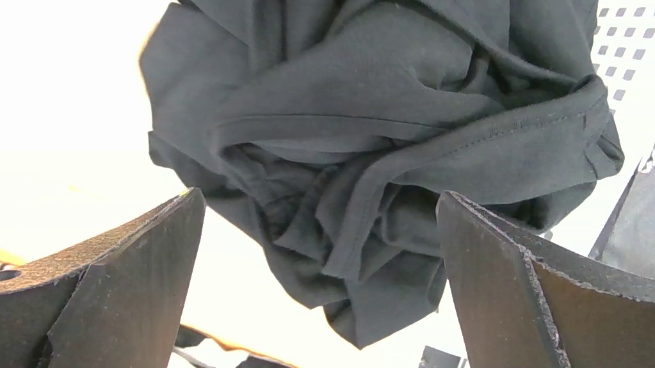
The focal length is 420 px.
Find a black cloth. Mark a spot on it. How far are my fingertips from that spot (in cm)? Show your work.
Where the fingertips would meet: at (320, 201), depth ≈ 14.9 cm
Black cloth: at (369, 87), depth ≈ 15.3 cm
Ahead = object depth - fingertip depth = 15.3 - 14.9 = 0.4 cm
Right of the fingertips ≈ 1.8 cm
Down from the fingertips ≈ -4.2 cm
Distance = sqrt(ahead^2 + right^2 + down^2) = sqrt(0.4^2 + 1.8^2 + (-4.2)^2) = 4.6 cm
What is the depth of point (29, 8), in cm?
38.8
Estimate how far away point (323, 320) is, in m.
0.389
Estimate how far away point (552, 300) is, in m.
0.074
